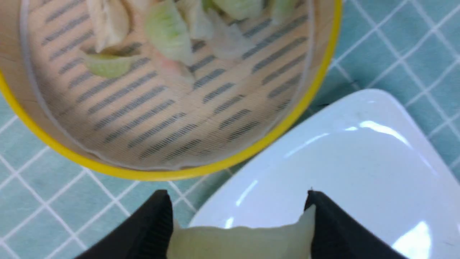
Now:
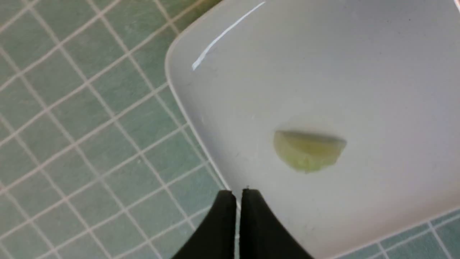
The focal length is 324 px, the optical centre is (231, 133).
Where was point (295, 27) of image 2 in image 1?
[292, 188]
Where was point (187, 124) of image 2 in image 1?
out of view
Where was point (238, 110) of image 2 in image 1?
out of view
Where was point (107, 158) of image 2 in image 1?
out of view
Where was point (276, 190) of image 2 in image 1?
out of view
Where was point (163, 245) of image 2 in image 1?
out of view
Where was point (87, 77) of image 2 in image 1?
out of view
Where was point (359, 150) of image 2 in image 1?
out of view
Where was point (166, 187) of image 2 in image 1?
out of view
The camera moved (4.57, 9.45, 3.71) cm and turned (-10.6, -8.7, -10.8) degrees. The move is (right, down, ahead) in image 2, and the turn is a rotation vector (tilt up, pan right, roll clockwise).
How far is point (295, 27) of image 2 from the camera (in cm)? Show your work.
Same point in image 1: (292, 188)
Lens distortion: small
Corrected for the turn = (292, 188) rotated by (10.6, 8.7, 10.8) degrees = (337, 144)
Parallax in y = 144 - 27 = 117 px
Pixels from centre = 144 - 133 = 11 px
Depth = (focal length × move down - pixels from centre × move ahead) / parallax = (324 × 9.45 - 11 × 3.71) / 117 = (3061.8 - 40.81) / 117 = 3020.99 / 117 = 25.8 cm
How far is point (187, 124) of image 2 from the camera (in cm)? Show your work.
Same point in image 1: out of view, so can't triangulate
Depth ≈ 29.1 cm
